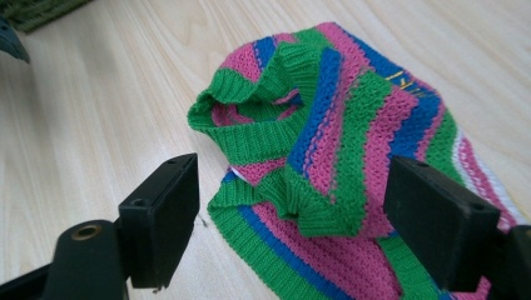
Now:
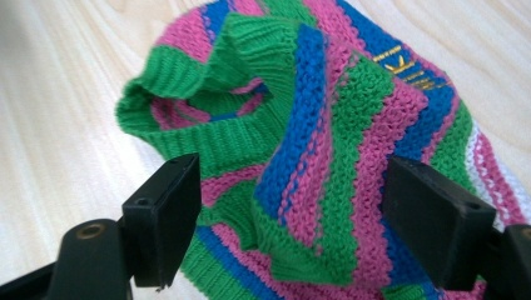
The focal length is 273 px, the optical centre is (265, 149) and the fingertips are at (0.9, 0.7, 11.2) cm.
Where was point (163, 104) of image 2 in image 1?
[220, 111]
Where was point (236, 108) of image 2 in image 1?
[275, 115]
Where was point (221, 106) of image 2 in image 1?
[263, 114]
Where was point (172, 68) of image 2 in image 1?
[231, 84]
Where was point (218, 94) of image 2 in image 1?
[263, 104]
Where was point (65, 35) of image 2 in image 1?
[143, 61]
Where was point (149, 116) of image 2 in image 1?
[210, 119]
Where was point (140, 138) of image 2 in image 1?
[206, 132]
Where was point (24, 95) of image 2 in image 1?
[109, 105]
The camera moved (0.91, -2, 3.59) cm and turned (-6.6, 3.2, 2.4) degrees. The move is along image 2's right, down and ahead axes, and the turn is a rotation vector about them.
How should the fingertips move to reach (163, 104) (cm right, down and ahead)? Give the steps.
Match in image 1: (220, 111)
Lens distortion: small
Corrected for the turn = (220, 111) rotated by (6.6, -3.2, -2.4) degrees = (201, 80)
Shift in x = 201 - 163 = 38 px
Pixels from centre = 201 - 265 = -64 px
Depth = (focal length * move right - pixels from centre * move ahead) / shift = (273 * 0.91 - (-64) * 3.59) / 38 = (248.43 - (-229.76)) / 38 = 478.19 / 38 = 12.6 cm
Right of the camera = (x - centre x) * depth / focal length = (163 - 265) * 12.6 / 273 = -4.7 cm
Down from the camera = (y - centre y) * depth / focal length = (104 - 149) * 12.6 / 273 = -2.1 cm
Offset = (right, down, depth) - fingertips = (-4.7, -2.1, 12.6) - (0.9, 0.7, 11.2) = (-5.6, -2.8, 1.4) cm
Is that point where the fingertips would close? no
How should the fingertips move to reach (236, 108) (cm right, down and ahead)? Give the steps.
Match in image 1: (275, 115)
Lens distortion: small
Corrected for the turn = (275, 115) rotated by (6.6, -3.2, -2.4) degrees = (258, 82)
Shift in y = 82 - 108 = -26 px
Pixels from centre = 82 - 149 = -67 px
Depth = (focal length * move down - pixels from centre * move ahead) / shift = (273 * (-2) - (-67) * 3.59) / (-26) = (-546 - (-240.53)) / (-26) = -305.47 / (-26) = 11.7 cm
Right of the camera = (x - centre x) * depth / focal length = (236 - 265) * 11.7 / 273 = -1.2 cm
Down from the camera = (y - centre y) * depth / focal length = (108 - 149) * 11.7 / 273 = -1.8 cm
Offset = (right, down, depth) - fingertips = (-1.2, -1.8, 11.7) - (0.9, 0.7, 11.2) = (-2.1, -2.5, 0.5) cm
Is that point where the fingertips would close? no
